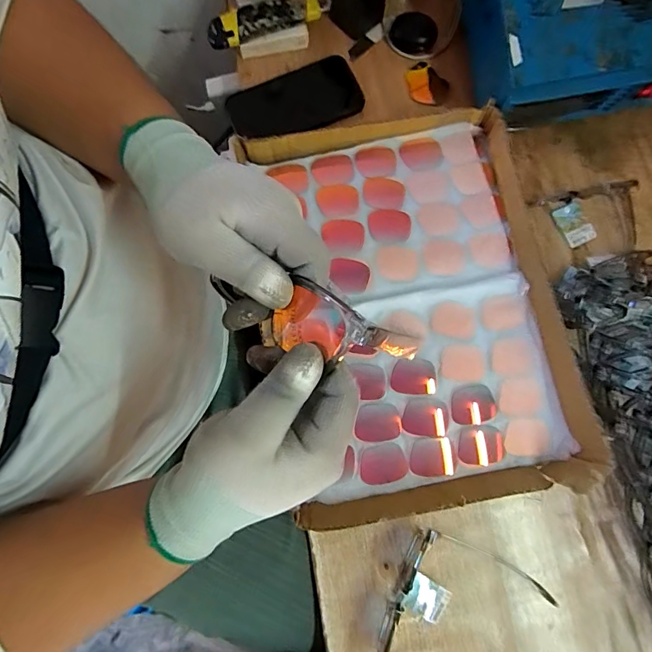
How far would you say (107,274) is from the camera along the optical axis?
0.300m

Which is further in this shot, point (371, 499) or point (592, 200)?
point (592, 200)

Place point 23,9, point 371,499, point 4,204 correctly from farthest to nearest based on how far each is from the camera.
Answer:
point 371,499 → point 23,9 → point 4,204

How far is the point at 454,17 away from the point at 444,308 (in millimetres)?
460

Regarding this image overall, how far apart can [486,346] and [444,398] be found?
7.6 centimetres

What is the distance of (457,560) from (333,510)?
5.91 inches

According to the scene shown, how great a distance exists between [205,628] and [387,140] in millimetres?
597

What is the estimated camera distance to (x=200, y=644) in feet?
1.735

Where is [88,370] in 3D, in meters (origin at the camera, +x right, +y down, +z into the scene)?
(-0.162, 0.030, 0.291)

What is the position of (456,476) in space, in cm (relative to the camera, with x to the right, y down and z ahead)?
(13.7, 15.8, 45.0)

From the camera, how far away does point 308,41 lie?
56.5 cm

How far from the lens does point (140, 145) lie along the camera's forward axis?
0.835ft

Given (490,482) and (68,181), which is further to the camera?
(490,482)

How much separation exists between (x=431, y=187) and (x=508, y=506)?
0.371m

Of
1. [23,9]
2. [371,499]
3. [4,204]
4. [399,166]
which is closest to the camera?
[4,204]

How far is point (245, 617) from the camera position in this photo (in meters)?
0.428

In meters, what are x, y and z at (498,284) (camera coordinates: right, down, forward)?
(0.198, -0.048, 0.488)

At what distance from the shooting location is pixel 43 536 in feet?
0.872

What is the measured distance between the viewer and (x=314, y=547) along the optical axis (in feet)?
1.485

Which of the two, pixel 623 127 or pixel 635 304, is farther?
pixel 623 127

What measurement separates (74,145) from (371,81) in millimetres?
405

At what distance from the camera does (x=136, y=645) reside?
545 mm

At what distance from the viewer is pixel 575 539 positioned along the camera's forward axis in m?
0.455
